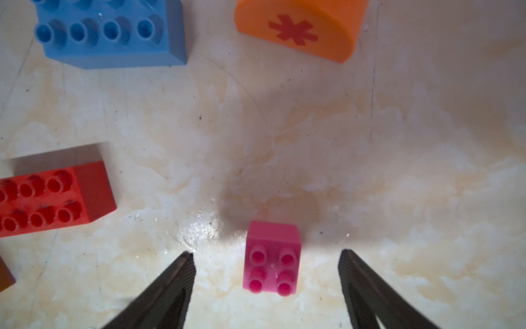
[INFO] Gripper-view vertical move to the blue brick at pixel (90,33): Up
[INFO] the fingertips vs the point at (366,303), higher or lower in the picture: Higher
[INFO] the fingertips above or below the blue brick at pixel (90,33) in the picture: Below
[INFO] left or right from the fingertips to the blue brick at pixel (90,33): Left
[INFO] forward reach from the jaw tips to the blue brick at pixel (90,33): 46 millimetres
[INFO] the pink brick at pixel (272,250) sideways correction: Right: 4 millimetres
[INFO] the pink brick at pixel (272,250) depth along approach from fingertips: 13 millimetres
